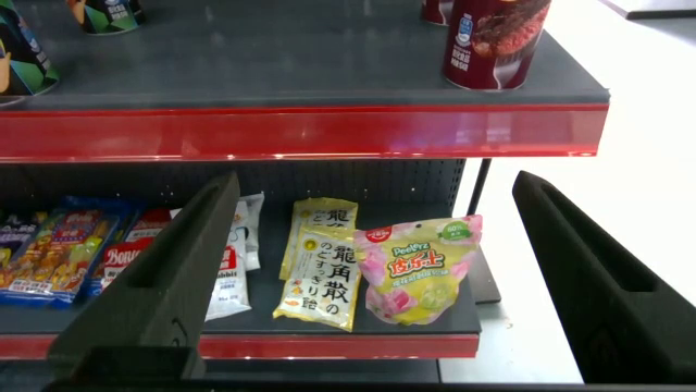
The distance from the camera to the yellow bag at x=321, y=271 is 636 mm.
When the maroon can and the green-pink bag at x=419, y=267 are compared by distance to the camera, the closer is the maroon can.
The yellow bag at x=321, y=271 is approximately 116 mm in width.
